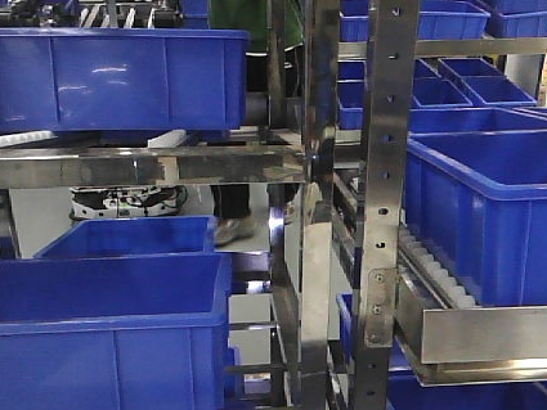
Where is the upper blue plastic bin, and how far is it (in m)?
(31, 79), 1.112 m
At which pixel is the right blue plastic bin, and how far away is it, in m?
(542, 216), 0.743 m
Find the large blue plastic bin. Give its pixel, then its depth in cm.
(68, 345), 84.7 cm
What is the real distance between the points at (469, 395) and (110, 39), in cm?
102.9
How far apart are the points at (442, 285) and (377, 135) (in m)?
0.255
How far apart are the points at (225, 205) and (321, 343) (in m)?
1.832
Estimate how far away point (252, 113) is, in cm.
148.0
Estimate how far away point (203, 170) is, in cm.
75.7
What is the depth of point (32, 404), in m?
0.868
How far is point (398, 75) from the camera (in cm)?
75.2
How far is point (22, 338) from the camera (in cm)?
84.1
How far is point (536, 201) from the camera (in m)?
0.726
